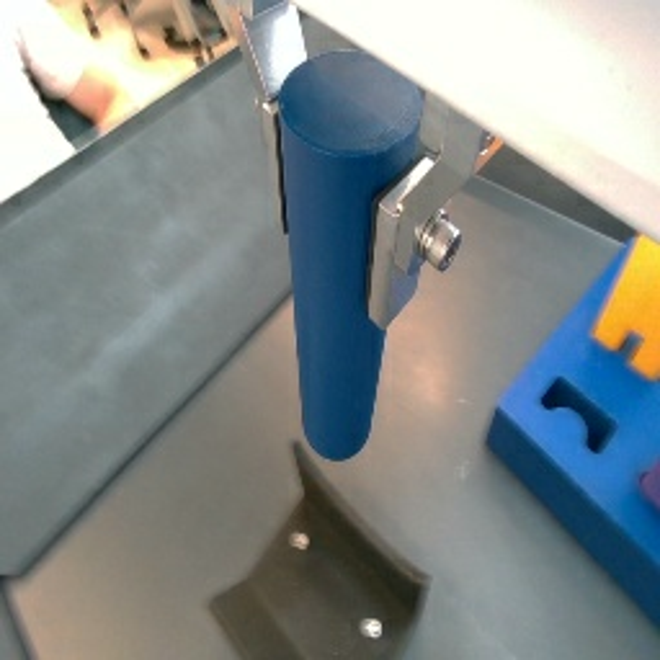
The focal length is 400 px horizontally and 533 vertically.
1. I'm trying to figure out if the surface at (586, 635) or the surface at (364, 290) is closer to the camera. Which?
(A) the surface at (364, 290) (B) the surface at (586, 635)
A
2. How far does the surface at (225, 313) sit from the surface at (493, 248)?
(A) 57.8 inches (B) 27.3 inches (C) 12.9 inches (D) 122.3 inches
C
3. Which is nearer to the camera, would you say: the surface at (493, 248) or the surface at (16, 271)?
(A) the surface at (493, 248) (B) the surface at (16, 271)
B
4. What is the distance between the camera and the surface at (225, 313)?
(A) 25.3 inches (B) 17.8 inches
B
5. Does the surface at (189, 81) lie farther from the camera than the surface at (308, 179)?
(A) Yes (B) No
A
